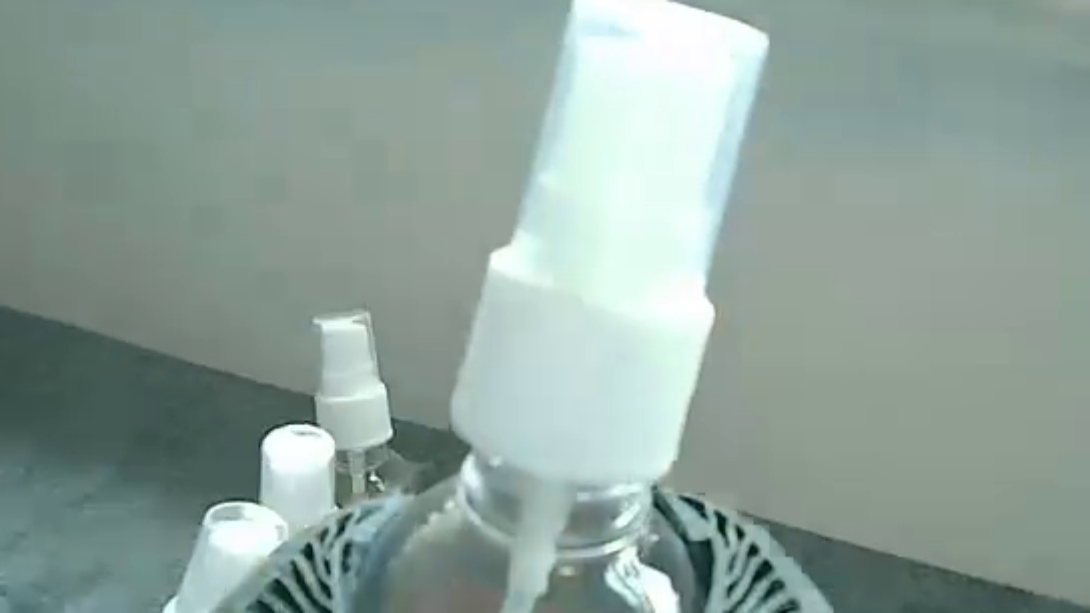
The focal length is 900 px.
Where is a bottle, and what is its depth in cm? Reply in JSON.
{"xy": [351, 401], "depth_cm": 27.0}
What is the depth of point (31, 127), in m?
0.483
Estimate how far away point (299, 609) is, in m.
0.094
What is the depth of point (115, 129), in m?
0.466
